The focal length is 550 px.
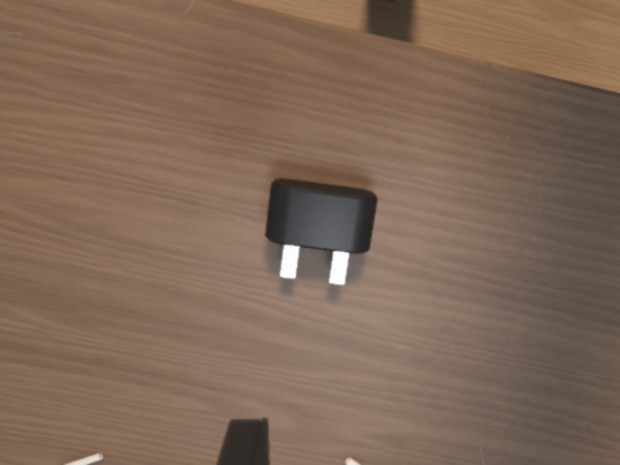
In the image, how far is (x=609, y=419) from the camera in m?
0.275

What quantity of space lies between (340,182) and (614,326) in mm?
151

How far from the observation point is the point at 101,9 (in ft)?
0.763

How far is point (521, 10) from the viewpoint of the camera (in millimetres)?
1032

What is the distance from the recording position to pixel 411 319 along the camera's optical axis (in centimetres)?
26.3

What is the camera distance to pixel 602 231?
0.252 metres

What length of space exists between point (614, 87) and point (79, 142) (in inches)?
43.44

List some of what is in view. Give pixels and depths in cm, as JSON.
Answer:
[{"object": "charger", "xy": [319, 221], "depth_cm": 22.8}]

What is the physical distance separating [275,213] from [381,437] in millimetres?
132

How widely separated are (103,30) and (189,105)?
4.6cm

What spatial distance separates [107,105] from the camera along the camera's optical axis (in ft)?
0.792

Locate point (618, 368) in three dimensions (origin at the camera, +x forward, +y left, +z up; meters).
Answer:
(0.268, -0.153, -0.068)

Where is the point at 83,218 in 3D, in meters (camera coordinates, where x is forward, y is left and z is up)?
(0.253, 0.103, 0.006)

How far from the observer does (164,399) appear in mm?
275

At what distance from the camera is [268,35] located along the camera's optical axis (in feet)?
0.768
